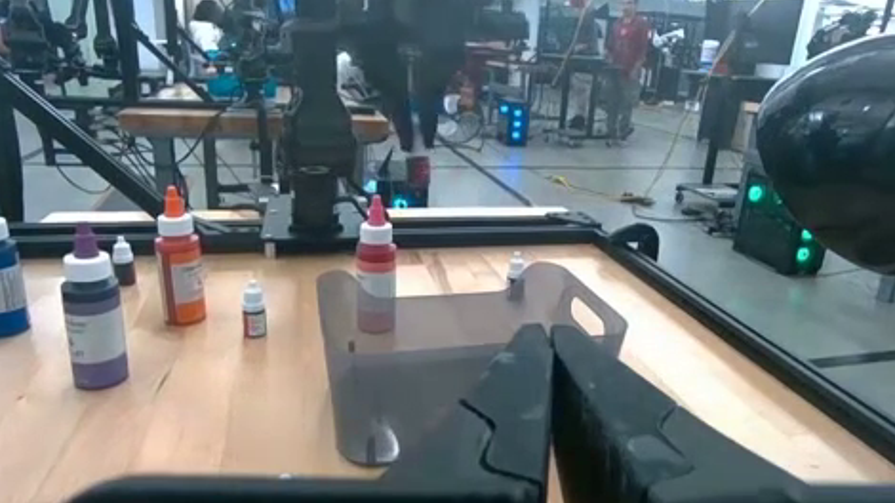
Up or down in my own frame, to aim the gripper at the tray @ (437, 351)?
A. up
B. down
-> B.
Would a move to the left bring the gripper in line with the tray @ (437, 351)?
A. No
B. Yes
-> B.
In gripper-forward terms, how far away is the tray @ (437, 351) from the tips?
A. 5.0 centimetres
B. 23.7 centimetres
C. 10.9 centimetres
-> B.
